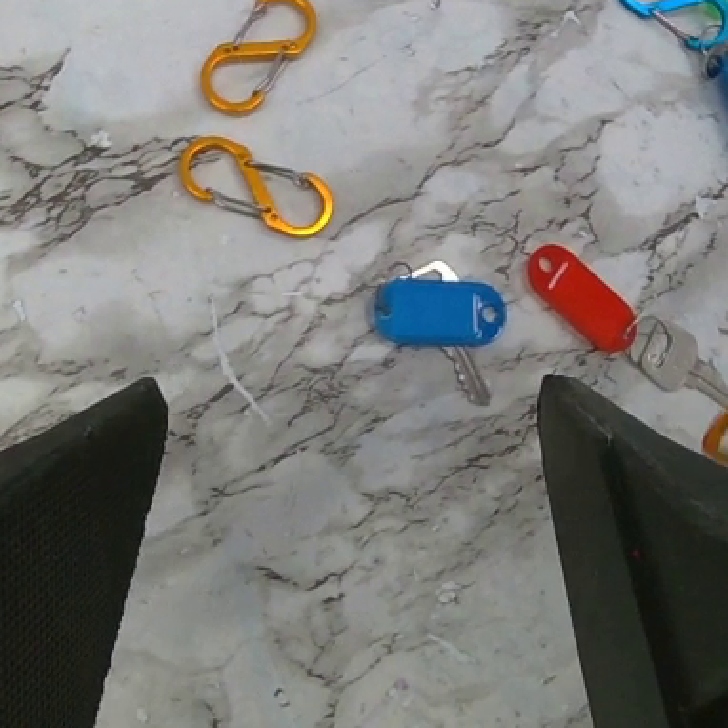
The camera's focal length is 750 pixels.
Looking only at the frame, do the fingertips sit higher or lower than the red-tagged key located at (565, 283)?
The fingertips are lower in the frame.

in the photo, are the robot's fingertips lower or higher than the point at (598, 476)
The robot's fingertips are higher in the photo.

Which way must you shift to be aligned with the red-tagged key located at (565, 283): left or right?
right

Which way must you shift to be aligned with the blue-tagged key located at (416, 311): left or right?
right

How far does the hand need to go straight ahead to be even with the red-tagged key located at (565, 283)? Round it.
The red-tagged key located at (565, 283) is 10 cm ahead.

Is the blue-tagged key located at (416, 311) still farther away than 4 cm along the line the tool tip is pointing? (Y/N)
Y.

